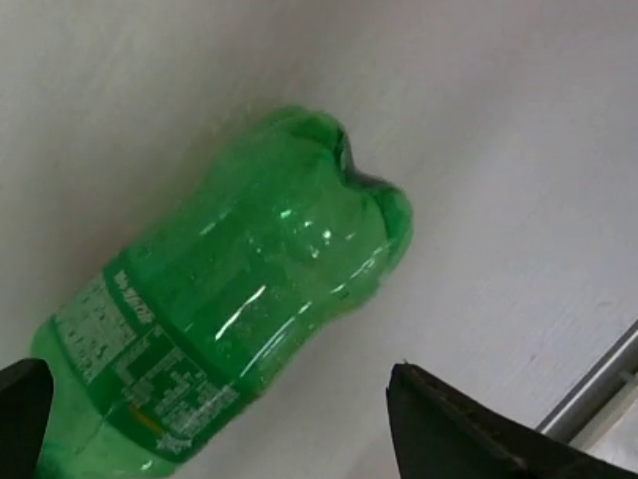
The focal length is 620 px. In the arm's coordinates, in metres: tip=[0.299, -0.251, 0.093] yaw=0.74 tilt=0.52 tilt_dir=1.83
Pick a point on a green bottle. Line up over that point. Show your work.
Green bottle: pixel (221, 319)
Spot straight below the gripper: (204, 347)
Gap right in the image ≈ 0.005 m
Gap up in the image ≈ 0.006 m
Image right, in the arm's axes = (cos(yaw), sin(yaw)) = (cos(0.74), sin(0.74)) = (0.738, 0.674)
Image up, in the arm's axes = (-sin(yaw), cos(yaw)) = (-0.674, 0.738)
Move = gap right × image right + gap up × image up = 0.005 × (0.738, 0.674) + 0.006 × (-0.674, 0.738) = (0.000, 0.008) m
Goal = tip + move = (0.299, -0.251) + (0.000, 0.008) = (0.299, -0.243) m
Distance to move = √(0.000² + 0.008²) = 0.008 m
Lined up before the move (within 0.02 m)? 0.008 < 0.02, so yes
